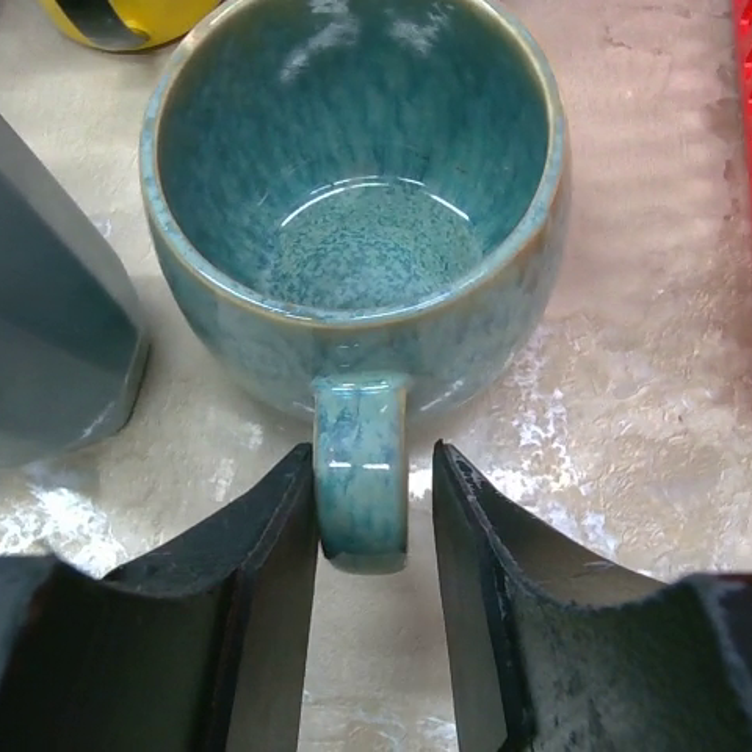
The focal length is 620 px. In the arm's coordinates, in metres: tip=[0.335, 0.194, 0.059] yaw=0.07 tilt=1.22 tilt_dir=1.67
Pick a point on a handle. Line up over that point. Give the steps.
Handle: pixel (359, 439)
Spot straight below the gripper: (374, 459)
Gap right in the image ≈ 0.000 m
Gap up in the image ≈ -0.002 m
Image right, in the arm's axes = (cos(yaw), sin(yaw)) = (cos(0.07), sin(0.07)) = (0.998, 0.070)
Image up, in the arm's axes = (-sin(yaw), cos(yaw)) = (-0.070, 0.998)
Move = gap right × image right + gap up × image up = 0.000 × (0.998, 0.070) + (-0.002) × (-0.070, 0.998) = (0.000, -0.002) m
Target = tip + move = (0.335, 0.194) + (0.000, -0.002) = (0.335, 0.192) m
Distance to move = √(0.000² + (-0.002)²) = 0.002 m
Lined up before moving (within 0.02 m)? 0.002 < 0.02, so yes
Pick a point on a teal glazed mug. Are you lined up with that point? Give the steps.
Teal glazed mug: pixel (356, 160)
Spot straight below the gripper: (374, 459)
Gap right in the image ≈ -0.008 m
Gap up in the image ≈ 0.101 m
Image right, in the arm's axes = (cos(yaw), sin(yaw)) = (cos(0.07), sin(0.07)) = (0.998, 0.070)
Image up, in the arm's axes = (-sin(yaw), cos(yaw)) = (-0.070, 0.998)
Move = gap right × image right + gap up × image up = -0.008 × (0.998, 0.070) + 0.101 × (-0.070, 0.998) = (-0.015, 0.100) m
Target = tip + move = (0.335, 0.194) + (-0.015, 0.100) = (0.320, 0.294) m
Distance to move = √((-0.015)² + 0.100²) = 0.101 m
Lined up (within 0.02 m)? 0.101 ≥ 0.02, so no
